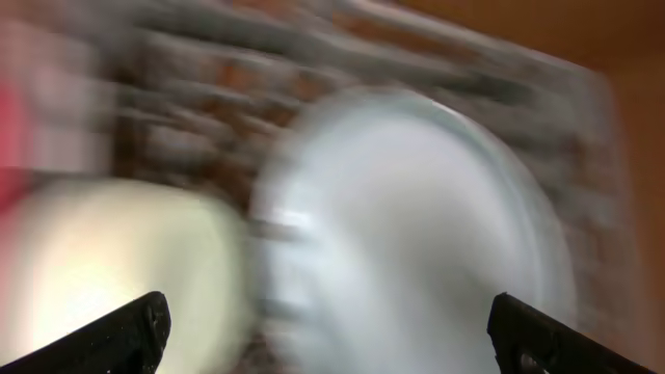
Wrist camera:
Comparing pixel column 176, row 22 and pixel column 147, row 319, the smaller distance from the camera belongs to pixel column 147, row 319.
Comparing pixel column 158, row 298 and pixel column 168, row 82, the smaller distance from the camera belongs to pixel column 158, row 298.
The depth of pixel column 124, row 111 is 234 mm.
